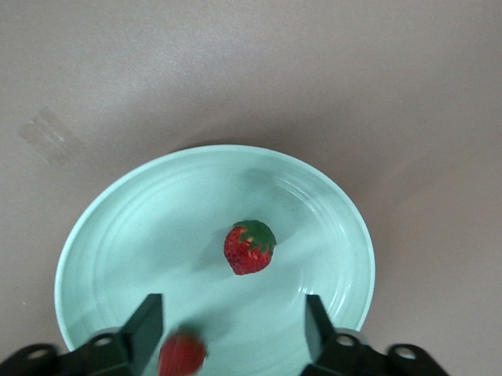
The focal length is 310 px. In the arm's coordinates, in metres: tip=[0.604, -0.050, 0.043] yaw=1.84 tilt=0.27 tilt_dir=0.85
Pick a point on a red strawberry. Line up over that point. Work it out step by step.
Red strawberry: pixel (249, 242)
Where the gripper would land: (228, 261)
Offset right in the image ≈ 0.012 m
Offset up in the image ≈ 0.026 m
Image right, in the arm's axes = (cos(yaw), sin(yaw)) = (cos(1.84), sin(1.84)) = (-0.266, 0.964)
Image up, in the arm's axes = (-sin(yaw), cos(yaw)) = (-0.964, -0.266)
Move = offset right × image right + offset up × image up = 0.012 × (-0.266, 0.964) + 0.026 × (-0.964, -0.266) = (-0.028, 0.005) m
Target = tip + move = (0.604, -0.050) + (-0.028, 0.005) = (0.576, -0.045) m
Length of the move = √((-0.028)² + 0.005²) = 0.028 m
Lined up before the move (within 0.02 m)? 0.028 ≥ 0.02, so no
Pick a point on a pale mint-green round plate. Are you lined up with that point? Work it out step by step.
Pale mint-green round plate: pixel (149, 236)
Where the gripper would land: (228, 261)
Offset right in the image ≈ -0.050 m
Offset up in the image ≈ 0.023 m
Image right, in the arm's axes = (cos(yaw), sin(yaw)) = (cos(1.84), sin(1.84)) = (-0.266, 0.964)
Image up, in the arm's axes = (-sin(yaw), cos(yaw)) = (-0.964, -0.266)
Move = offset right × image right + offset up × image up = -0.050 × (-0.266, 0.964) + 0.023 × (-0.964, -0.266) = (-0.009, -0.054) m
Target = tip + move = (0.604, -0.050) + (-0.009, -0.054) = (0.595, -0.104) m
Length of the move = √((-0.009)² + (-0.054)²) = 0.055 m
Lined up (within 0.02 m)? 0.055 ≥ 0.02, so no
